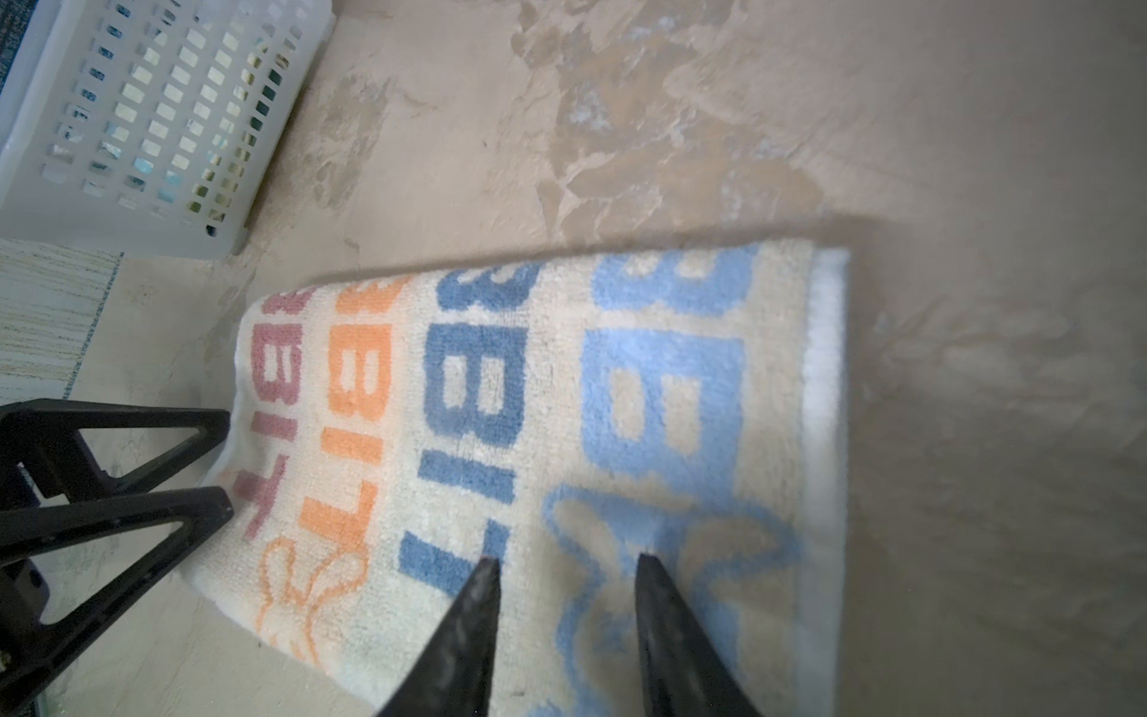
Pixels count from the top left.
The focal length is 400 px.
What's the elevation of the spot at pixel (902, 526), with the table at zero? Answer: Around 0.000 meters
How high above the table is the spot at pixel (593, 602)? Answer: Around 0.017 meters
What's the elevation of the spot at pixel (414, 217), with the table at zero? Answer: Around 0.000 meters
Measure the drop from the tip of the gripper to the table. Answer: Around 0.028 meters
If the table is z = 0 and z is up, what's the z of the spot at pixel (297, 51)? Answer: Around 0.016 meters
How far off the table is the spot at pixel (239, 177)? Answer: Around 0.019 meters
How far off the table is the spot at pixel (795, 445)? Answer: Around 0.022 meters
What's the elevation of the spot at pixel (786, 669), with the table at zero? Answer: Around 0.015 meters
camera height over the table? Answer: Around 0.118 meters
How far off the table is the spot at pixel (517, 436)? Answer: Around 0.020 meters
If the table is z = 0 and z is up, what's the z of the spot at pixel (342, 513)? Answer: Around 0.019 meters
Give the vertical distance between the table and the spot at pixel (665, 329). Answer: Around 0.027 meters
